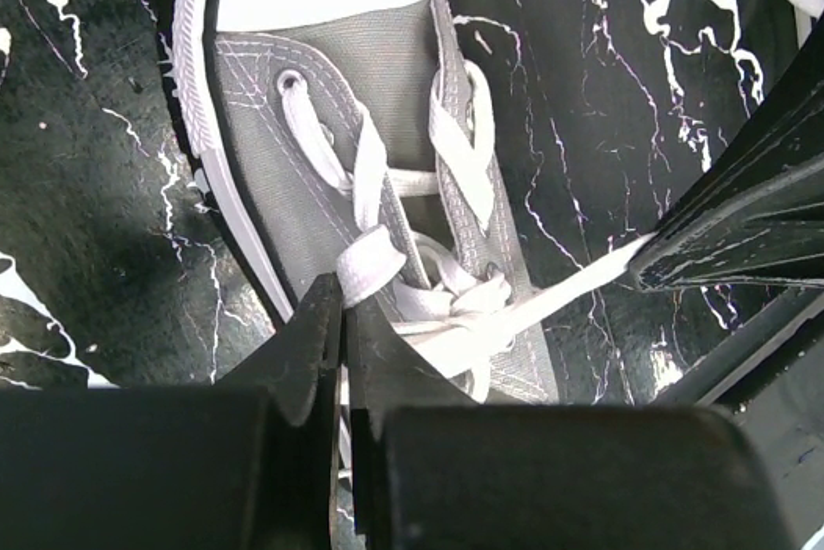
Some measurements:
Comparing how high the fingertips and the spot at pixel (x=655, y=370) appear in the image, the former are higher.
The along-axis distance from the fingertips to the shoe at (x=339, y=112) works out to 5 cm.
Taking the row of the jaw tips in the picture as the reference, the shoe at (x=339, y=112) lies above it.
